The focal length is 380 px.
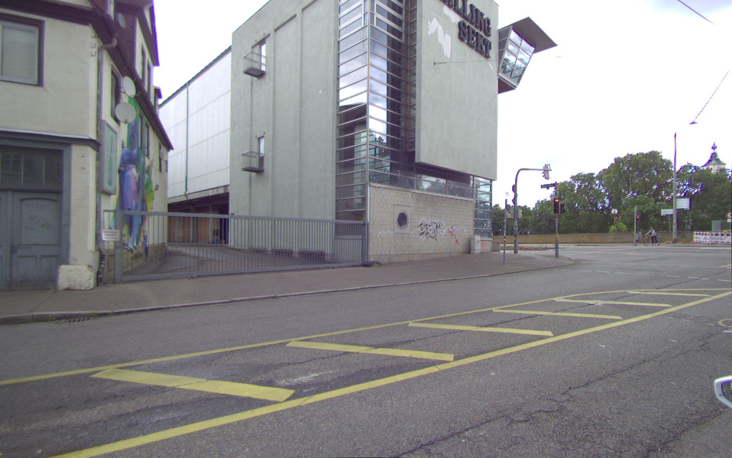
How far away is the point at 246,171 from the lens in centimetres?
2553

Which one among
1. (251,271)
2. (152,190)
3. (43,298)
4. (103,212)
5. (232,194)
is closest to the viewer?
(43,298)

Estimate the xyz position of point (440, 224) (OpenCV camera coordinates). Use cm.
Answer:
(417, -43, 2179)

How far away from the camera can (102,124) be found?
1047 cm

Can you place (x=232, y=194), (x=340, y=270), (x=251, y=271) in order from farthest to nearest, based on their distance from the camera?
1. (x=232, y=194)
2. (x=340, y=270)
3. (x=251, y=271)

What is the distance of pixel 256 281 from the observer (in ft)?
35.6

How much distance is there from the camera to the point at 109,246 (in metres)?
11.4

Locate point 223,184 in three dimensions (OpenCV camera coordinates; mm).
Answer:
(-12209, -3859, 31670)

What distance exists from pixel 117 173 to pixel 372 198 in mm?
10118

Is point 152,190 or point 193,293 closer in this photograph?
point 193,293

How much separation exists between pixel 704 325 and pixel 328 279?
8708 millimetres

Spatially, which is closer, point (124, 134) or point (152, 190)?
point (124, 134)

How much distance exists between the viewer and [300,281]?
36.8 feet

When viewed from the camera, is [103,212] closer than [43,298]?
No

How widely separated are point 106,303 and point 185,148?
1358 inches

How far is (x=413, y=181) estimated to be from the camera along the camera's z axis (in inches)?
798

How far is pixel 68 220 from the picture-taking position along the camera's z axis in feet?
30.5

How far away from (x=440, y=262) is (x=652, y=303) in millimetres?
9683

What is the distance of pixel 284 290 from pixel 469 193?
17.5 meters

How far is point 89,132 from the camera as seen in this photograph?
385 inches

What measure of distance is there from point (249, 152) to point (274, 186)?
3953 millimetres

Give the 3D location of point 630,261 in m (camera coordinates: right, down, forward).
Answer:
(11.46, 1.25, 16.46)

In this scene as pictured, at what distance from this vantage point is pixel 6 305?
282 inches
